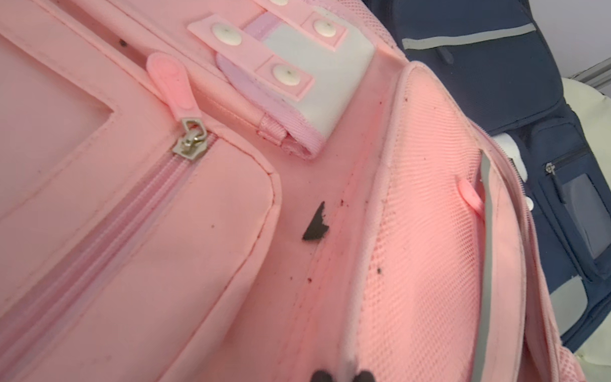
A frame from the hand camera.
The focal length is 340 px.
| depth of the spot at (471, 75) | 31 cm. |
| camera range to the pink fabric backpack seen at (12, 118) | 13 cm. |
| camera-to-spot at (238, 165) distance | 15 cm. |
| farther from camera (the spot at (380, 62) vs the spot at (455, 240)) | The spot at (380, 62). |
| the spot at (34, 250) range from camera | 11 cm. |
| front-most of the spot at (37, 94), the spot at (433, 135) | The spot at (37, 94). |
